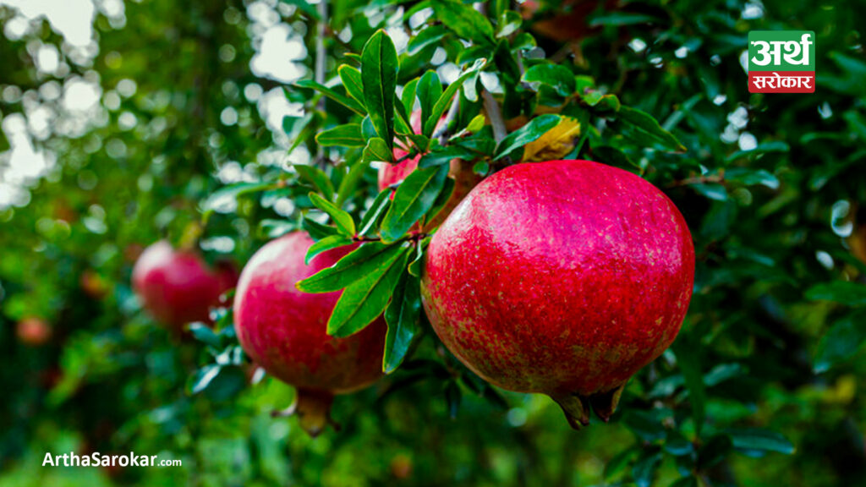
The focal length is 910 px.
Query: Please tell me the depth of the green leaf at [380, 83] as seen from the camera. Roughly is fine. Tell me briefly.
Result: Maybe 0.32m.
Query: Is the yellowing leaf at [553, 142] further back in the scene than point [534, 216]?
Result: yep
Query: The red pomegranate at [560, 280] and the green leaf at [380, 83]: distance? Roughly is fine. Tell me briefly.
Result: Roughly 0.09m.
